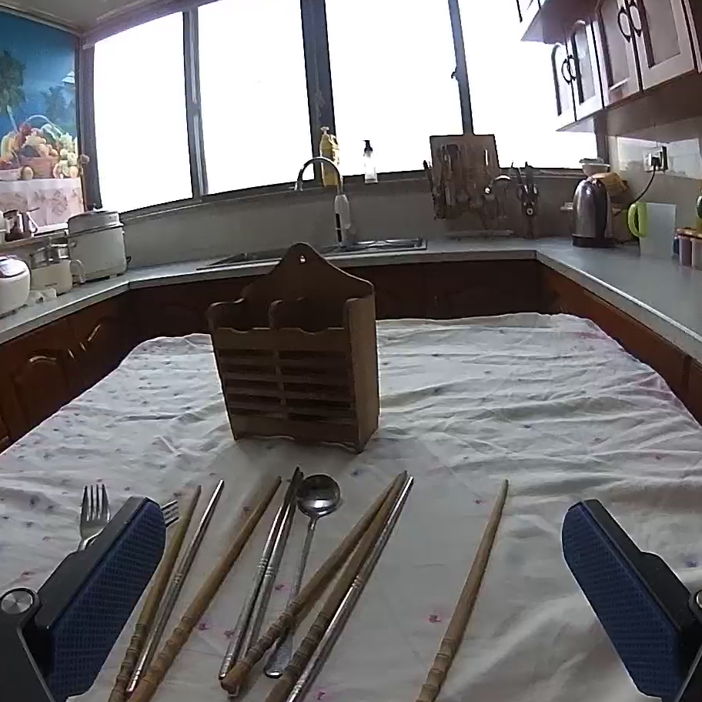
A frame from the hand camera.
The wooden utensil holder at (296, 365) is roughly 156 mm across.
The nearer to the camera, of the kettle at (591, 212) and the wooden utensil holder at (296, 365), is the wooden utensil holder.
In the real scene, the spoon at (318, 496) and the kettle at (591, 212) are separated by 1382 mm, point to point.
